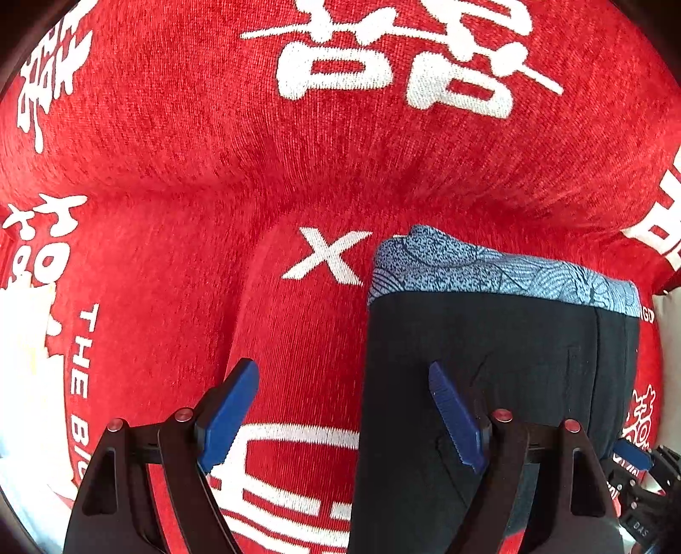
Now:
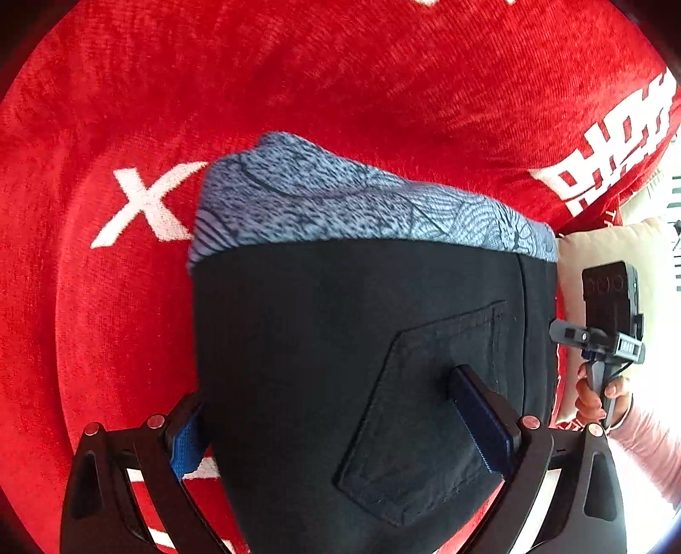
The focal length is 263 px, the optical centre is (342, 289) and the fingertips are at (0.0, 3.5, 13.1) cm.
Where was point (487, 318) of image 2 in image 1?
[563, 356]
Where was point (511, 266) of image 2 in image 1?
[587, 316]
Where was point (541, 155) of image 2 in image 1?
[626, 215]
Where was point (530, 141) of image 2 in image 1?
[612, 205]
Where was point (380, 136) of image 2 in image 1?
[494, 215]
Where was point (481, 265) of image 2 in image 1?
[558, 314]
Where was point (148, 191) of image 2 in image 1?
[330, 248]
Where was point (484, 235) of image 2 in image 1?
[559, 291]
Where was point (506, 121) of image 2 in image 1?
[587, 192]
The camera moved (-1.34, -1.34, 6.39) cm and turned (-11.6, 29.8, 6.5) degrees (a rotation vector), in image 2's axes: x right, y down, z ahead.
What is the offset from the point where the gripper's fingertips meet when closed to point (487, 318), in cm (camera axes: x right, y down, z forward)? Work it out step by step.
Same point in image 1: (563, 356)
Lens distortion: too large to triangulate
Depth ≈ 11.6 cm
Right of the camera ≈ 7.3 cm
Down from the camera ≈ 1.5 cm
From the fingertips = (right, down, depth) - fingertips = (7.3, 1.5, 11.6) - (0.0, 3.5, 13.1) = (7.3, -2.0, -1.5) cm
Would the fingertips close on that exact spot? no
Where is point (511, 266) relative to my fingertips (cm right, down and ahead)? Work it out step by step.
Same point in image 1: (587, 316)
Lens distortion: too large to triangulate
Depth ≈ 13.4 cm
Right of the camera ≈ 10.2 cm
Down from the camera ≈ -1.4 cm
From the fingertips = (right, down, depth) - fingertips = (10.2, -1.4, 13.4) - (0.0, 3.5, 13.1) = (10.2, -4.9, 0.3) cm
Would the fingertips close on that exact spot? no
